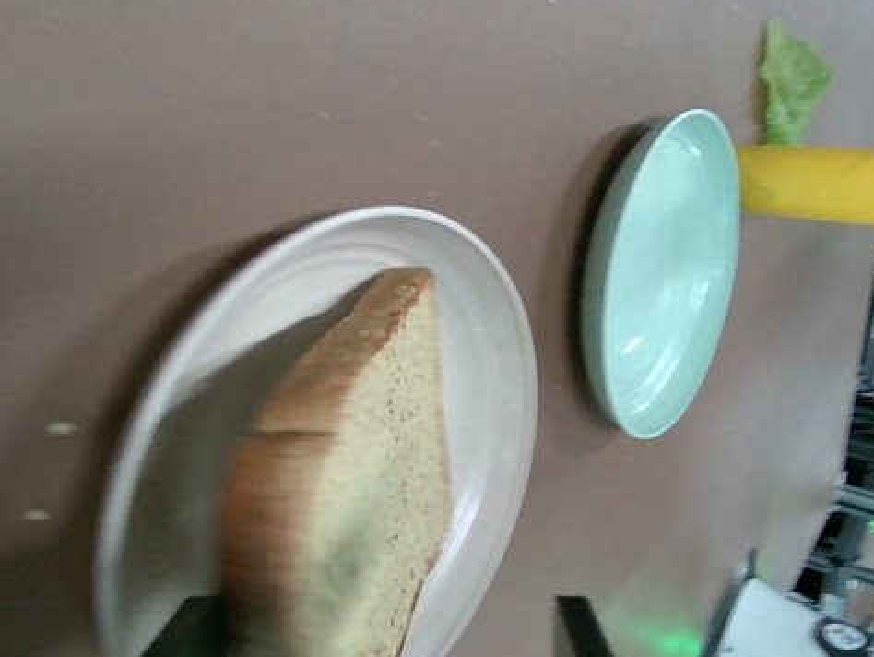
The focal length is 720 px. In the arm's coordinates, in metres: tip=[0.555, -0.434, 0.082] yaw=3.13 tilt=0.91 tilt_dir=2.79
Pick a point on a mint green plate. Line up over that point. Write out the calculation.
Mint green plate: pixel (666, 274)
Going straight down, the gripper lands at: (321, 583)
Error right in the image ~ 0.358 m
Error up in the image ~ -0.003 m
Image right, in the arm's axes = (cos(yaw), sin(yaw)) = (cos(3.13), sin(3.13)) = (-1.000, 0.012)
Image up, in the arm's axes = (-sin(yaw), cos(yaw)) = (-0.012, -1.000)
Move = error right * image right + error up * image up = 0.358 * (-1.000, 0.012) + (-0.003) * (-0.012, -1.000) = (-0.358, 0.007) m
Goal = tip + move = (0.555, -0.434) + (-0.358, 0.007) = (0.197, -0.427) m
Length of the move = sqrt((-0.358)**2 + 0.007**2) = 0.358 m
Lined up before the move (within 0.02 m)? 0.358 >= 0.02, so no
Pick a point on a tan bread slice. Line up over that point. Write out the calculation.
Tan bread slice: pixel (336, 549)
Going straight down, the gripper lands at: (321, 583)
Error right in the image ~ 0.009 m
Error up in the image ~ 0.004 m
Image right, in the arm's axes = (cos(yaw), sin(yaw)) = (cos(3.13), sin(3.13)) = (-1.000, 0.012)
Image up, in the arm's axes = (-sin(yaw), cos(yaw)) = (-0.012, -1.000)
Move = error right * image right + error up * image up = 0.009 * (-1.000, 0.012) + 0.004 * (-0.012, -1.000) = (-0.009, -0.004) m
Goal = tip + move = (0.555, -0.434) + (-0.009, -0.004) = (0.546, -0.438) m
Length of the move = sqrt((-0.009)**2 + (-0.004)**2) = 0.010 m
Lined up before the move (within 0.02 m)? 0.010 < 0.02, so yes
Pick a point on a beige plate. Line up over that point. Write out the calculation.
Beige plate: pixel (489, 336)
Going straight down, the gripper lands at: (321, 583)
Error right in the image ~ 0.146 m
Error up in the image ~ 0.014 m
Image right, in the arm's axes = (cos(yaw), sin(yaw)) = (cos(3.13), sin(3.13)) = (-1.000, 0.012)
Image up, in the arm's axes = (-sin(yaw), cos(yaw)) = (-0.012, -1.000)
Move = error right * image right + error up * image up = 0.146 * (-1.000, 0.012) + 0.014 * (-0.012, -1.000) = (-0.146, -0.012) m
Goal = tip + move = (0.555, -0.434) + (-0.146, -0.012) = (0.409, -0.446) m
Length of the move = sqrt((-0.146)**2 + (-0.012)**2) = 0.146 m
Lined up before the move (within 0.02 m)? 0.146 >= 0.02, so no
